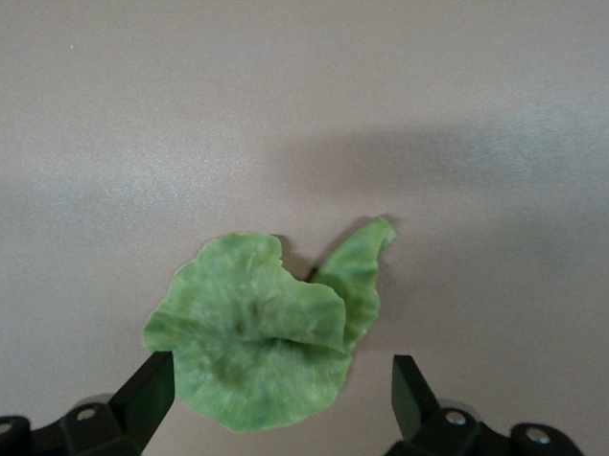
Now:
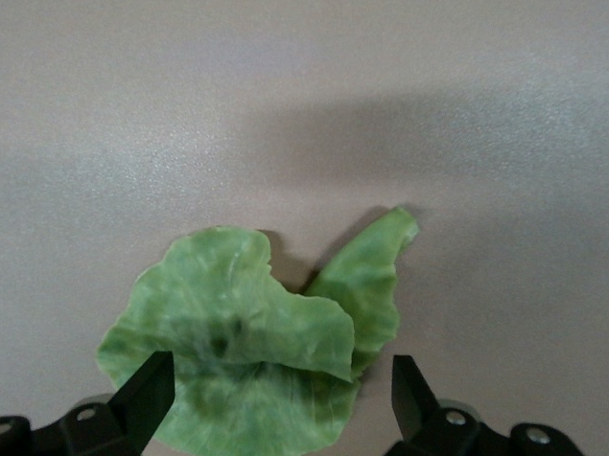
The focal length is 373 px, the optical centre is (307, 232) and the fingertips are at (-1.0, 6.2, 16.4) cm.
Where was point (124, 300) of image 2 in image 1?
[164, 290]
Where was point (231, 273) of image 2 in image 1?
[250, 268]
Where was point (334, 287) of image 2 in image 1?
[330, 279]
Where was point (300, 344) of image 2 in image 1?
[304, 322]
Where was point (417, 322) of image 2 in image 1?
[396, 307]
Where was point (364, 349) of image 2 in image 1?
[354, 327]
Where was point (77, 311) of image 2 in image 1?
[126, 299]
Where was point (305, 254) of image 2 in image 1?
[308, 253]
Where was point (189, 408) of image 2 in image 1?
[214, 377]
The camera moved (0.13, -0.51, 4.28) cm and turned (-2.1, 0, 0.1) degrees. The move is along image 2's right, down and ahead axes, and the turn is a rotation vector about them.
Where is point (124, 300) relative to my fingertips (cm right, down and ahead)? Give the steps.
Match in image 1: (164, 290)
Lens distortion: small
Corrected for the turn = (164, 290) rotated by (2.1, 0, -0.1) degrees = (165, 276)
Parallax in x = 165 - 124 = 41 px
Pixels from centre = 165 - 307 = -142 px
Depth = (focal length · move right - pixels from centre · move ahead) / parallax = (373 · 0.13 - (-142) · 4.28) / 41 = (48.49 - (-607.76)) / 41 = 656.25 / 41 = 16.0 cm
Right of the camera = (x - centre x) · depth / focal length = (124 - 307) · 16.0 / 373 = -7.8 cm
Down from the camera = (y - centre y) · depth / focal length = (300 - 232) · 16.0 / 373 = 2.9 cm
Offset = (right, down, depth) - fingertips = (-7.8, 2.9, 16.0) - (-1.0, 6.2, 16.4) = (-6.8, -3.3, -0.4) cm
Is that point where the fingertips would close? no
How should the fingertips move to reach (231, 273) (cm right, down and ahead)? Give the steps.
Match in image 1: (250, 268)
Lens distortion: small
Corrected for the turn = (250, 268) rotated by (2.1, 0, -0.1) degrees = (250, 254)
Parallax in x = 250 - 231 = 19 px
Pixels from centre = 250 - 307 = -57 px
Depth = (focal length · move right - pixels from centre · move ahead) / parallax = (373 · 0.13 - (-57) · 4.28) / 19 = (48.49 - (-243.96)) / 19 = 292.45 / 19 = 15.4 cm
Right of the camera = (x - centre x) · depth / focal length = (231 - 307) · 15.4 / 373 = -3.1 cm
Down from the camera = (y - centre y) · depth / focal length = (273 - 232) · 15.4 / 373 = 1.7 cm
Offset = (right, down, depth) - fingertips = (-3.1, 1.7, 15.4) - (-1.0, 6.2, 16.4) = (-2.1, -4.5, -1.0) cm
Is that point where the fingertips would close? no
